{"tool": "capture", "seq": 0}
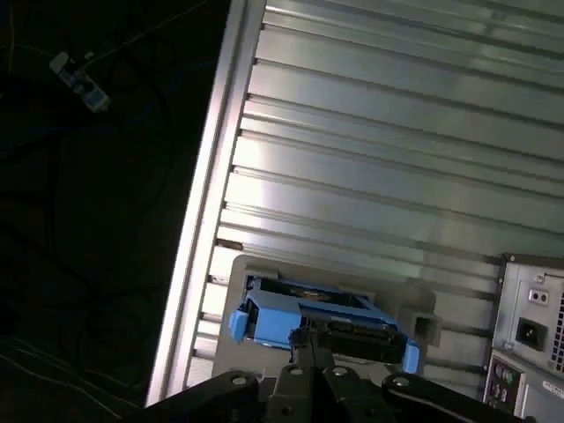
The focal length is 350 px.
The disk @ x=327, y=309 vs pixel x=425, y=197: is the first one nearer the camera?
Yes.
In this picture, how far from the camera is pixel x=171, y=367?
36.6 cm.
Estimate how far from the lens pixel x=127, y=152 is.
119.0 cm.
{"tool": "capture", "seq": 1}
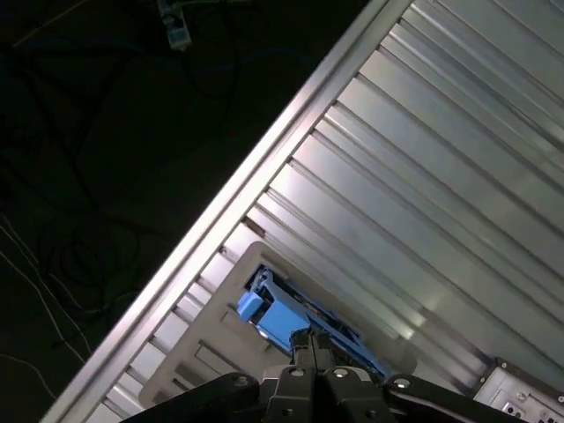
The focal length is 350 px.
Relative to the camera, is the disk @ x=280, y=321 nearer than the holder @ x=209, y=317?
Yes.
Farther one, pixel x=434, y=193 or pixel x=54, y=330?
Pixel x=54, y=330.
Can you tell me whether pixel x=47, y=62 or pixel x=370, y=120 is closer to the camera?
Pixel x=370, y=120.
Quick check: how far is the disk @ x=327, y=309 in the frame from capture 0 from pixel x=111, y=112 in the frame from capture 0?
120.6 cm.
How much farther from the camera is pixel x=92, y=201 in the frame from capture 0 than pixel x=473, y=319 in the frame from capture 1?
80.5 cm.
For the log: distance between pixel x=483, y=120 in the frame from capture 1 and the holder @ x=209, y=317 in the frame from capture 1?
36.4 cm.
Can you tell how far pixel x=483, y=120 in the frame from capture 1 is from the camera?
38.2 cm.
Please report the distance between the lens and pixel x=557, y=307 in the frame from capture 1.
37.7 cm.
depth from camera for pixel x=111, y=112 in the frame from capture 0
119.0 cm.
